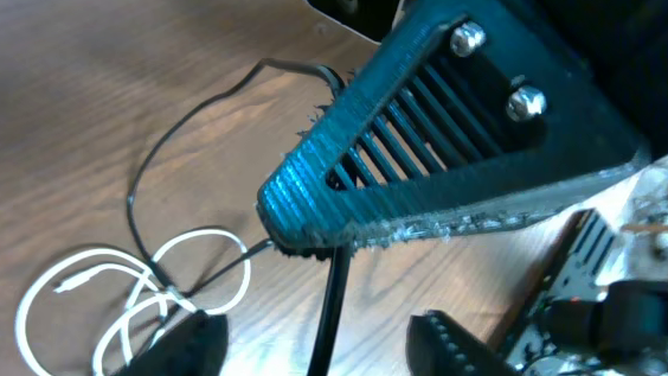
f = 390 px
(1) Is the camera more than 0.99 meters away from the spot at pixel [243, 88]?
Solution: No
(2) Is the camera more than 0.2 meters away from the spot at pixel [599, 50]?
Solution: No
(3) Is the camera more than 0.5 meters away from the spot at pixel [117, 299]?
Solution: No
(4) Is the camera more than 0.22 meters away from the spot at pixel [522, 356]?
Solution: Yes
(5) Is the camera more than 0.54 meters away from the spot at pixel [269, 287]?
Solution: No
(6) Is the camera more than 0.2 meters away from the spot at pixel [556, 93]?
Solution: No
